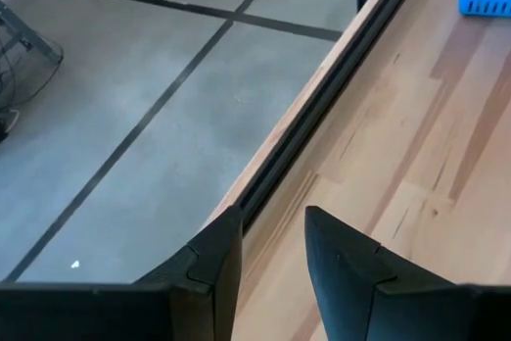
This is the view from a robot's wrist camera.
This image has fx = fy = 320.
Am I, at my fingertips, closer than 620 mm to the blue basket at x=492, y=2? Reply YES or NO.
YES
